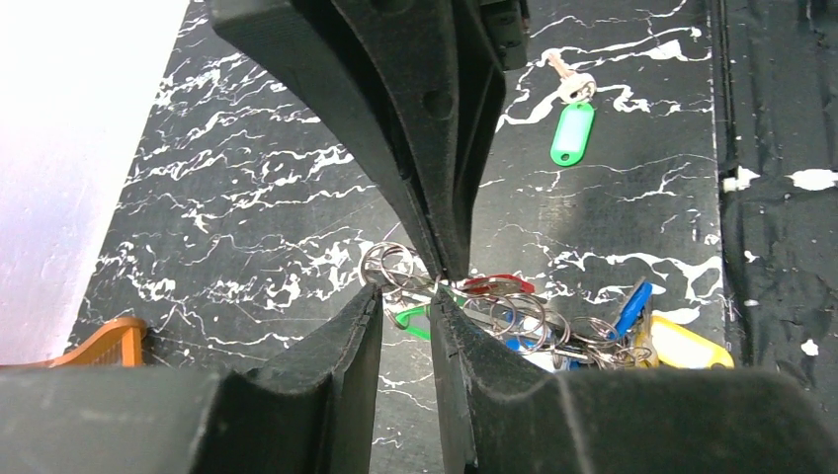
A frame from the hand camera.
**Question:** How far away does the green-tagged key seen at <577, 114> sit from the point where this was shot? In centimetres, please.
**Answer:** 29.8 centimetres.

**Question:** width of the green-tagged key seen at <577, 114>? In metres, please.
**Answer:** 0.021 metres.

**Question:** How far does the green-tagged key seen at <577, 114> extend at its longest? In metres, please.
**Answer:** 0.047 metres.

